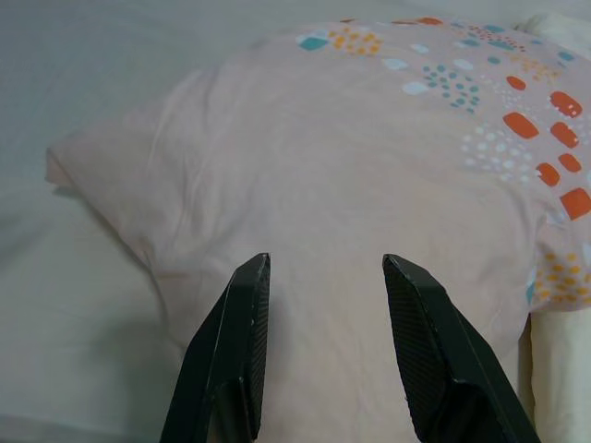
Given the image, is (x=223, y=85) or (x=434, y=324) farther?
(x=223, y=85)

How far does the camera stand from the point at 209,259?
9.45 inches

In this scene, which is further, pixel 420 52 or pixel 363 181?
pixel 420 52

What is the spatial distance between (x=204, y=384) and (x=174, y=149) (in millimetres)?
237

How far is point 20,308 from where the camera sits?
0.346 m

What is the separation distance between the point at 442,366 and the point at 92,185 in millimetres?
308

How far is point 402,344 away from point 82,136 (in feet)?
1.062

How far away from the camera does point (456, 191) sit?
0.266 m

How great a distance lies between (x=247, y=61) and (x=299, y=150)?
0.369 ft

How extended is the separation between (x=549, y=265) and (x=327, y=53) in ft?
0.829

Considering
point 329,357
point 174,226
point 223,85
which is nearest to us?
point 329,357

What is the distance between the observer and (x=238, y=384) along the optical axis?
0.231ft

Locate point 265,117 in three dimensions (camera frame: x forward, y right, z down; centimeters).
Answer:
(28.5, -2.2, -7.5)

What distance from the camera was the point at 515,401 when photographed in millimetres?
66

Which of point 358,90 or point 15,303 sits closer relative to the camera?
point 358,90

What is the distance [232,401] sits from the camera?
71mm

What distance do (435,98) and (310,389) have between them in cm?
24.7

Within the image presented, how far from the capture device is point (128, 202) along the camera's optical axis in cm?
28.1

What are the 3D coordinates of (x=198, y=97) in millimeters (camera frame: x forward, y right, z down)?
(302, -77, -96)

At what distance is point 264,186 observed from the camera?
0.841ft

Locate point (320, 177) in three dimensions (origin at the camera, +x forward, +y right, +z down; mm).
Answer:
(260, 19, -27)

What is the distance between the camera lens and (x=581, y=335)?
1.121ft

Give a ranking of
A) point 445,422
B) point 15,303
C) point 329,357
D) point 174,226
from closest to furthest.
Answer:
point 445,422, point 329,357, point 174,226, point 15,303
